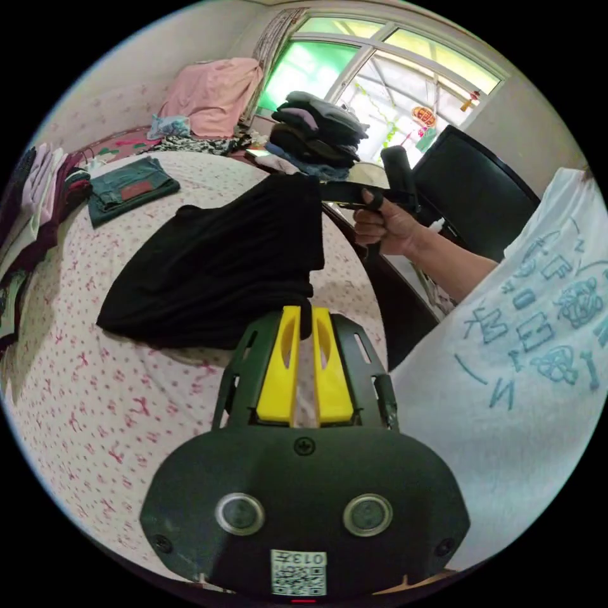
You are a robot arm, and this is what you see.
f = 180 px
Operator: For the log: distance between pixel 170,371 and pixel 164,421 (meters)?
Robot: ~0.070 m
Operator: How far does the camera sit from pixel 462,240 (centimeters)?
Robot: Looks like 72.3 cm.
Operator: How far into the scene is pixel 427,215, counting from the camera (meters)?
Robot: I'd estimate 0.829 m.
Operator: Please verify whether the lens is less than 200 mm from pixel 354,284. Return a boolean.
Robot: False
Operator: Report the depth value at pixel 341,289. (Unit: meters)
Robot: Roughly 0.439 m.
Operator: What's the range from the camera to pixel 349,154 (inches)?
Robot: About 26.7 in.
